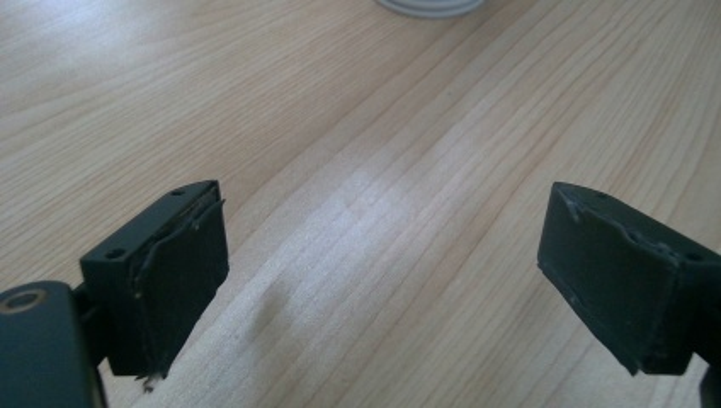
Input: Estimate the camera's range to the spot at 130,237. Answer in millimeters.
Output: 68 millimeters
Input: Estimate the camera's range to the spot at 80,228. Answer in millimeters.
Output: 133 millimeters
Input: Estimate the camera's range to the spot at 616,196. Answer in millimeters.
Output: 141 millimeters
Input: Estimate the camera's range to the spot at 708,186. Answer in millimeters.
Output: 144 millimeters
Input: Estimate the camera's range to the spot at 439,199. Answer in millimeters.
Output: 139 millimeters
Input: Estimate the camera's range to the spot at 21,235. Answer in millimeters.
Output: 132 millimeters
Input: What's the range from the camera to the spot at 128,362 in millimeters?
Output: 65 millimeters
